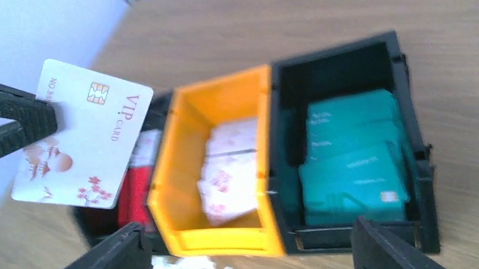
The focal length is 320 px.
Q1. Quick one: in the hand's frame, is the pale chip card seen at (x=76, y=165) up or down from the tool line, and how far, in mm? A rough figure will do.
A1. 27 down

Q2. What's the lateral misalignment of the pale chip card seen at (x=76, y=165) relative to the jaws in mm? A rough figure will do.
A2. 101 to the left

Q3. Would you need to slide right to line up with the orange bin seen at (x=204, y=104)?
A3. No.

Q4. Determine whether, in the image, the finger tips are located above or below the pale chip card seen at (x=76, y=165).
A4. Below.

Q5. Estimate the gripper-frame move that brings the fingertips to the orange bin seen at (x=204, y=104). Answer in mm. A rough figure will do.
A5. 55 to the left, 70 down, 285 forward

